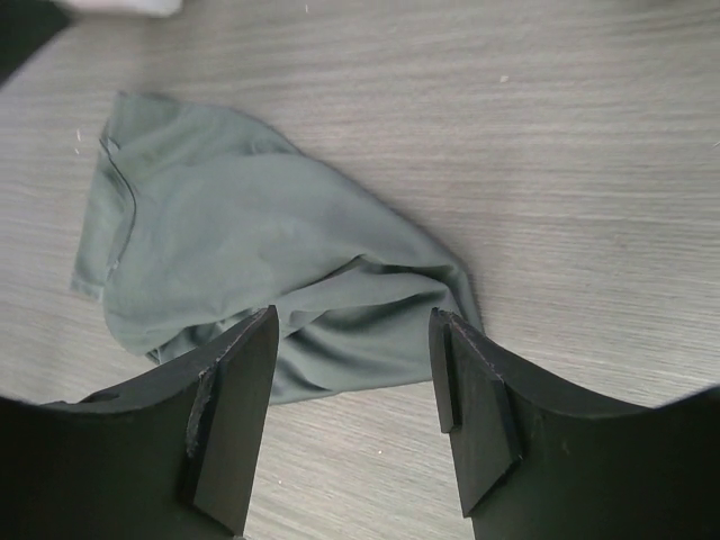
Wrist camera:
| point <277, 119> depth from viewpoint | 36.0 cm |
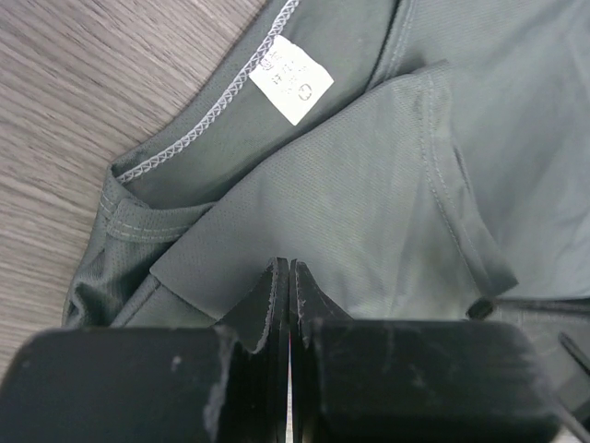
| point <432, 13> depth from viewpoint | 17.4 cm |
